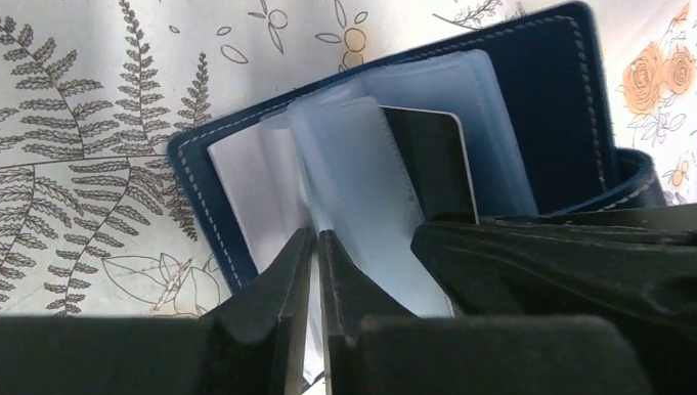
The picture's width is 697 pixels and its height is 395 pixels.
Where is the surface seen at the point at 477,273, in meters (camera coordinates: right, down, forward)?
(0.033, 0.019, 0.115)

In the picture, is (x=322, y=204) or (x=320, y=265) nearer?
(x=320, y=265)

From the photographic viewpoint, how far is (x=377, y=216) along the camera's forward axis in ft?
0.459

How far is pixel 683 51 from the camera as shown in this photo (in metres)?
0.284

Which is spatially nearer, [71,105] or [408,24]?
[71,105]

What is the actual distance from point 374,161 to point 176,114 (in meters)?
0.065

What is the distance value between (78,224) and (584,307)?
0.434 ft

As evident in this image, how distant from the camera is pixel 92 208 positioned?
12.8 cm

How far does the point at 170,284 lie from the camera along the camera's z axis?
5.60 inches

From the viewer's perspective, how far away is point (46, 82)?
0.387 ft

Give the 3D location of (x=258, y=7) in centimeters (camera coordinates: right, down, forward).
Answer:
(-3.1, -6.5, 14.6)

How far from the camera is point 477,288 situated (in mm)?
117

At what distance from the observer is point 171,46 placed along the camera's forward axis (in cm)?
13.3

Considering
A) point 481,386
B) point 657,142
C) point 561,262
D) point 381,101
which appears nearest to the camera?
point 481,386

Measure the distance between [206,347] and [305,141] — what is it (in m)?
0.108

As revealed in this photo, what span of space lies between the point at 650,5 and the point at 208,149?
0.534 feet

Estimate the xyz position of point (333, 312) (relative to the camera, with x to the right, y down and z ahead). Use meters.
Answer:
(-0.003, 0.021, 0.081)

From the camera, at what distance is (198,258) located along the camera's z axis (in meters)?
0.146

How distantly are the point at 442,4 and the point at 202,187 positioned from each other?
125 millimetres

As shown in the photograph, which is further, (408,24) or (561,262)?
(408,24)

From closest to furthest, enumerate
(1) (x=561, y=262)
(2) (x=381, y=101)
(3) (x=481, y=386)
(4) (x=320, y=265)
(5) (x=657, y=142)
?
1. (3) (x=481, y=386)
2. (1) (x=561, y=262)
3. (4) (x=320, y=265)
4. (2) (x=381, y=101)
5. (5) (x=657, y=142)

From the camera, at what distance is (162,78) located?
5.25 inches

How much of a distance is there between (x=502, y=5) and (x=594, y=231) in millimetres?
142
